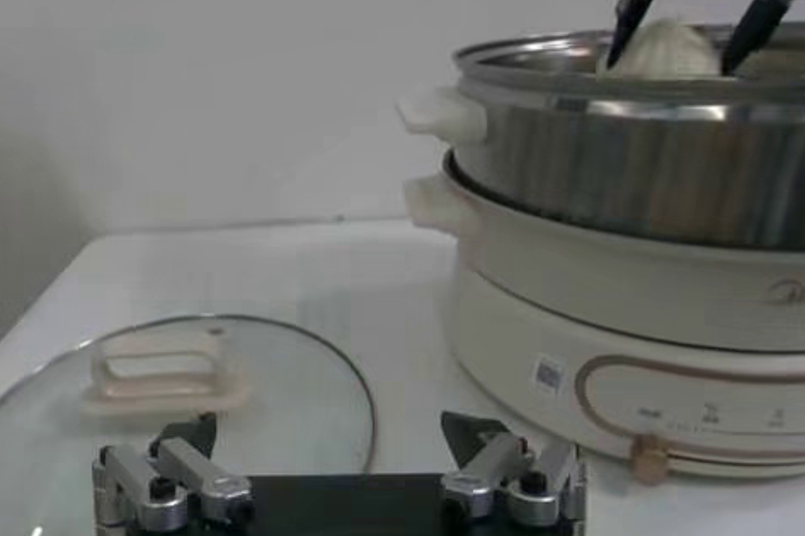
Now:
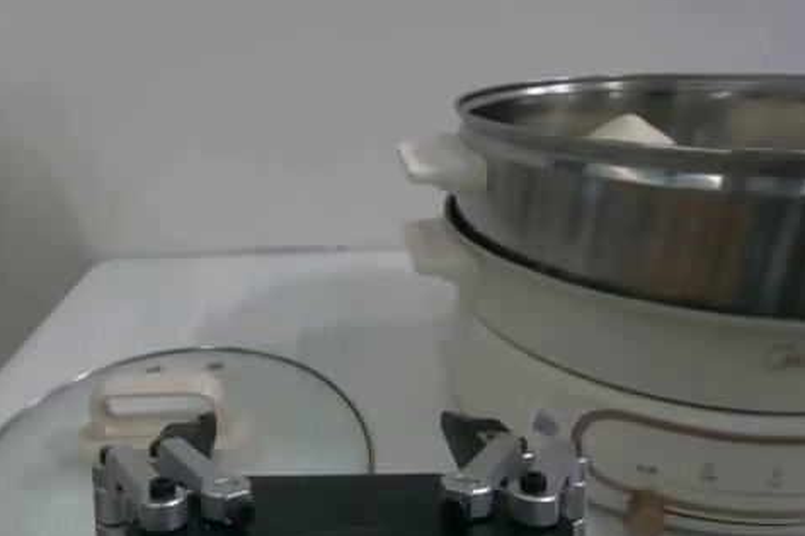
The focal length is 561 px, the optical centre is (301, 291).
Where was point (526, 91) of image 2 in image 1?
[525, 46]
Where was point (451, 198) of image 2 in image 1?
[450, 154]
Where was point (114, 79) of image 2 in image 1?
[107, 48]
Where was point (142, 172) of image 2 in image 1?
[137, 144]
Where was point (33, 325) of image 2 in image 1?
[32, 303]
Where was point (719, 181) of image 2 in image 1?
[722, 111]
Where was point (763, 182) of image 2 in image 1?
[768, 111]
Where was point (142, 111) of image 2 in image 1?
[135, 81]
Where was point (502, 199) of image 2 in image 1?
[503, 146]
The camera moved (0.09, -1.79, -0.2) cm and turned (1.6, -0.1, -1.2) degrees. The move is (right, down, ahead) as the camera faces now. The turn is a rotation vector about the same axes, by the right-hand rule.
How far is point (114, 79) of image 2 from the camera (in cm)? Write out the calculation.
Match in image 1: (107, 48)
Lens distortion: small
With the camera's turn undone = (107, 48) rotated by (-1.6, 0.1, 1.2) degrees = (115, 63)
Parallax in y = 63 - 79 = -16 px
Pixels from centre = 63 - 291 = -228 px
Depth = (focal length × move down - pixels from centre × move ahead) / parallax = (561 × (-1.79) - (-228) × (-0.2)) / (-16) = (-1004.19 - 45.6) / (-16) = -1049.79 / (-16) = 65.6 cm
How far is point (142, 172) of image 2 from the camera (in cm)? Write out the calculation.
Match in image 1: (137, 144)
Lens distortion: small
With the camera's turn undone = (137, 144) rotated by (-1.6, 0.1, 1.2) degrees = (142, 157)
Parallax in y = 157 - 172 = -15 px
Pixels from centre = 157 - 291 = -134 px
Depth = (focal length × move down - pixels from centre × move ahead) / parallax = (561 × (-1.79) - (-134) × (-0.2)) / (-15) = (-1004.19 - 26.8) / (-15) = -1030.99 / (-15) = 68.7 cm
